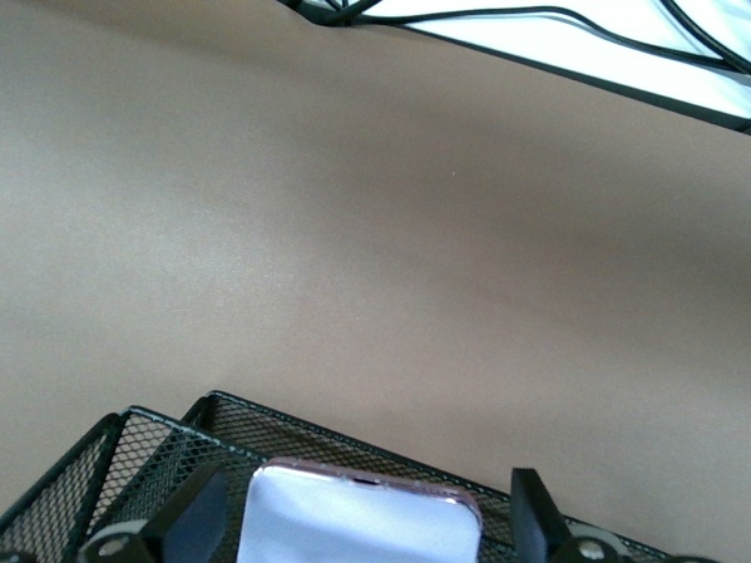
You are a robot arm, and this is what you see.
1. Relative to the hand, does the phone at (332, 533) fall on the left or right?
left
